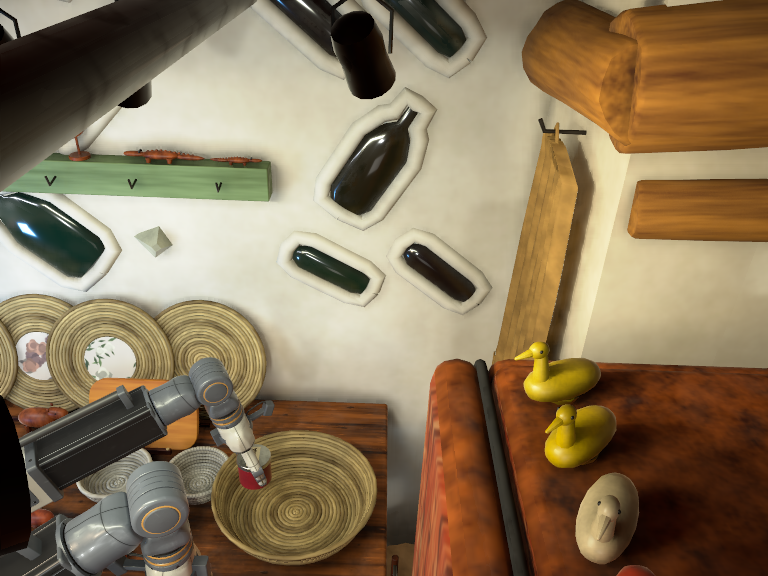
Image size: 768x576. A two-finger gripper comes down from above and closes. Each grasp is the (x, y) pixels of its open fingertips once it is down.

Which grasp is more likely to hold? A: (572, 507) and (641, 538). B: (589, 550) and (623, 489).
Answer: A

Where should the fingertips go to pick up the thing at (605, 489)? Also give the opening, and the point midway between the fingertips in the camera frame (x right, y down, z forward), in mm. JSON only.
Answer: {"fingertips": [[569, 499], [647, 537]], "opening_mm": 69, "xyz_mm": [195, 201, 565]}

